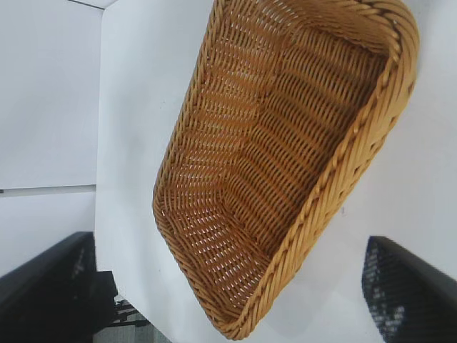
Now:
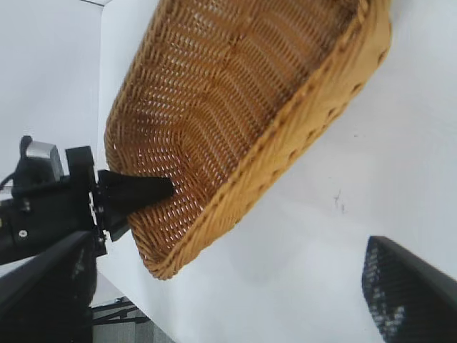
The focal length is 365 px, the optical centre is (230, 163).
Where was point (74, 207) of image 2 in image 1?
moved
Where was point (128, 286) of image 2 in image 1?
[127, 290]
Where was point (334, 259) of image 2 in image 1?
[333, 263]
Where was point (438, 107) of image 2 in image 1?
[436, 110]
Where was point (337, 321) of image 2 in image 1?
[336, 324]
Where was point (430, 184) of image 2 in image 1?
[428, 187]
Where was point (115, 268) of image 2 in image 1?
[115, 271]
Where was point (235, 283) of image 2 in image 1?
hidden
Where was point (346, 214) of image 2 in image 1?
[345, 217]
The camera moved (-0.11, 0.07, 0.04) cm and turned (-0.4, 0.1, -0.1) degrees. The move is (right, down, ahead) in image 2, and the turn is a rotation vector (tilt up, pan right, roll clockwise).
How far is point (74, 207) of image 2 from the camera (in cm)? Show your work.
In image 1: it moved, so can't triangulate
Estimated depth: about 32.3 cm
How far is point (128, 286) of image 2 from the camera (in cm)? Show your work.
In image 1: (127, 290)
Lens distortion: small
With the camera's turn undone = (127, 290) rotated by (0.4, -0.1, 0.1) degrees = (126, 287)
Parallax in x = 126 - 128 = -2 px, too small to triangulate
Estimated depth: about 65.8 cm
